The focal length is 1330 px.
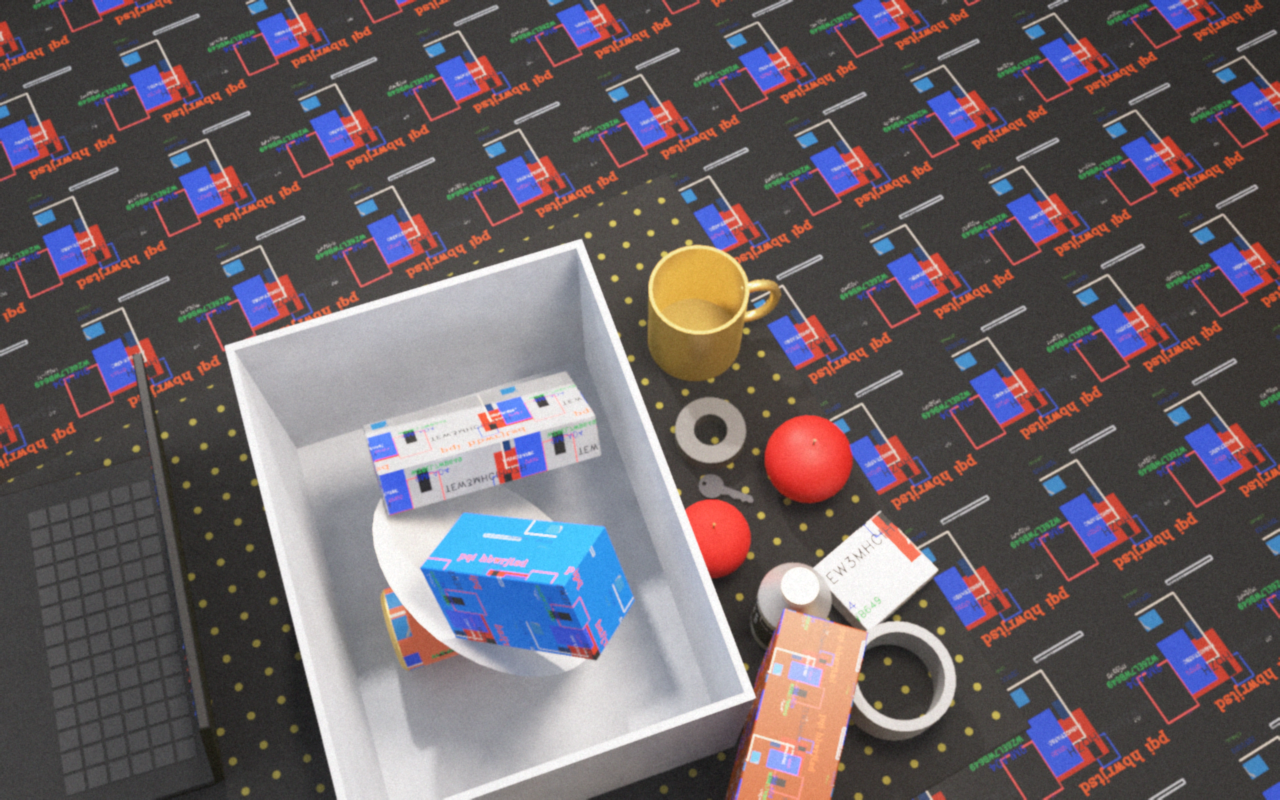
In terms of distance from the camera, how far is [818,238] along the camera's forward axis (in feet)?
7.888

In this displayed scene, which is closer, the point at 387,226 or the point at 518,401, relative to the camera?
the point at 518,401

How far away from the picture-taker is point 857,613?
1173mm

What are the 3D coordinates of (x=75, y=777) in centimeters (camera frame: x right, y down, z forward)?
(-48.0, 32.1, 112.9)

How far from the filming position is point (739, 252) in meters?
2.392

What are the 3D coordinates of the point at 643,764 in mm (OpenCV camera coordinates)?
(3, 292, 1064)

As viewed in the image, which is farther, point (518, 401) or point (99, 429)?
point (99, 429)

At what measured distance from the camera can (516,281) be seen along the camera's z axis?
1116 mm

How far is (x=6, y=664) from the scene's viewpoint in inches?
45.99

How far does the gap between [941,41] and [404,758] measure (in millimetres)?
1922

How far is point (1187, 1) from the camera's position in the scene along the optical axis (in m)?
2.622

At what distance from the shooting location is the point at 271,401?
3.802ft

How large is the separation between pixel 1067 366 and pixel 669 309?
1216 mm

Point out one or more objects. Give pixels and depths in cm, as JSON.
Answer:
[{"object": "mug", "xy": [700, 304], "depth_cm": 132.2}]

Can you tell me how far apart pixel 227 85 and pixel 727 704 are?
1.972 metres

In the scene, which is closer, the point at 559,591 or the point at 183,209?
the point at 559,591

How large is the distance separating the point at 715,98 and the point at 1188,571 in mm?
1192

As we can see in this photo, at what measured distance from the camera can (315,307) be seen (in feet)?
7.690
